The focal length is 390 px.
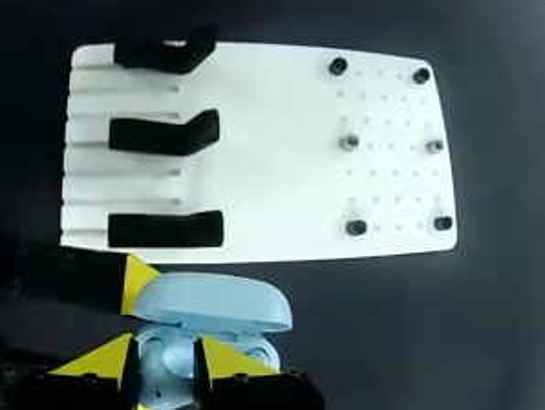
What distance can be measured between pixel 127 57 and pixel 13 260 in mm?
166

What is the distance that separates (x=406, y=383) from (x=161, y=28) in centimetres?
33.5

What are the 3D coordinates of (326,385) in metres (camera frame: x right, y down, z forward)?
(0.045, 0.129, 0.259)

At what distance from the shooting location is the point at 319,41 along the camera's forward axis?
0.29 m

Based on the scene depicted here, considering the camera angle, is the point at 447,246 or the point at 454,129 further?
the point at 454,129

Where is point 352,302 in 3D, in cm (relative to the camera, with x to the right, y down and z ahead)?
(5.9, 6.9, 27.0)

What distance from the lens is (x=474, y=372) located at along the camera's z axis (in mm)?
292

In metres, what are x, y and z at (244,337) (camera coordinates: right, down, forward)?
(-0.007, 0.041, 0.114)

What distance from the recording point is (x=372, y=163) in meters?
0.28

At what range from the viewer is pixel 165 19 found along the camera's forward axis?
267mm

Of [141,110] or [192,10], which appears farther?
[192,10]

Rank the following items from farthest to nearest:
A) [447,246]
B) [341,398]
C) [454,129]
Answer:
[454,129] > [447,246] > [341,398]

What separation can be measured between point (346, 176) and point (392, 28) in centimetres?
15.3

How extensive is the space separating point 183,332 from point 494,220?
309mm

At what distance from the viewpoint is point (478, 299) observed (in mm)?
299

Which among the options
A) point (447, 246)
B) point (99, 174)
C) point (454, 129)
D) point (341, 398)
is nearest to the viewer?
point (99, 174)

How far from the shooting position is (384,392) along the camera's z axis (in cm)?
26.9

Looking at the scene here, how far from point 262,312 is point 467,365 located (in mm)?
276

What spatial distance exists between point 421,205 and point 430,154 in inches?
1.70

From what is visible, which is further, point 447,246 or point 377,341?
point 447,246

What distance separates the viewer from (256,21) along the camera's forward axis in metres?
0.28

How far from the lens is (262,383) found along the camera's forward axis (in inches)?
3.45

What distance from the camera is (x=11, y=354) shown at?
0.11 meters
